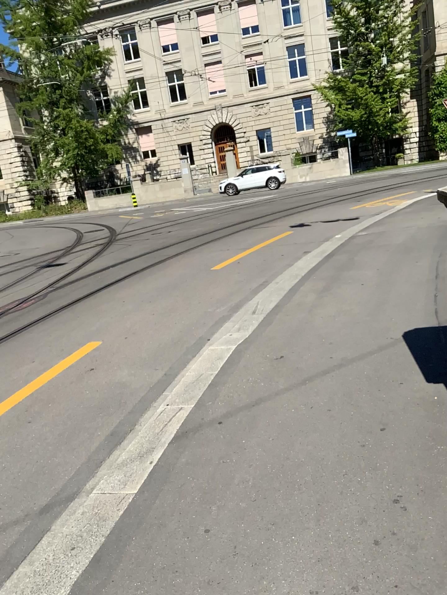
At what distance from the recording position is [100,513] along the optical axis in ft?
7.25

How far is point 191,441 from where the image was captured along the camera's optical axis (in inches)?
104

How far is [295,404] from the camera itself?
282cm

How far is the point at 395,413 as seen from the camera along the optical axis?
253cm

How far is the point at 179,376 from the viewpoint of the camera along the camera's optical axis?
344 cm

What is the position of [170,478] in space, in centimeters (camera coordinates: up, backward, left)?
(-87, -235, 26)

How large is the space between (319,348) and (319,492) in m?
1.63

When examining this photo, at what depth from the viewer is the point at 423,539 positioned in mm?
1734

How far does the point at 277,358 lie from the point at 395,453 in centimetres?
139

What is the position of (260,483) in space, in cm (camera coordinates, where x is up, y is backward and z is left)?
(-83, -219, -16)

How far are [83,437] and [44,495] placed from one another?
0.48 meters

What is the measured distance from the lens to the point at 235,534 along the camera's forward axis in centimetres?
192

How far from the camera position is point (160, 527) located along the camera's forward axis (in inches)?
80.0

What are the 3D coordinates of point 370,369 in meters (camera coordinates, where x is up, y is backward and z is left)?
(-0.46, -3.10, -0.91)

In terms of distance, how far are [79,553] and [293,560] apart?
86cm

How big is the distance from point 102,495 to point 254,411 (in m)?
0.93

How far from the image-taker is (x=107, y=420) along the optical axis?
3.08 m
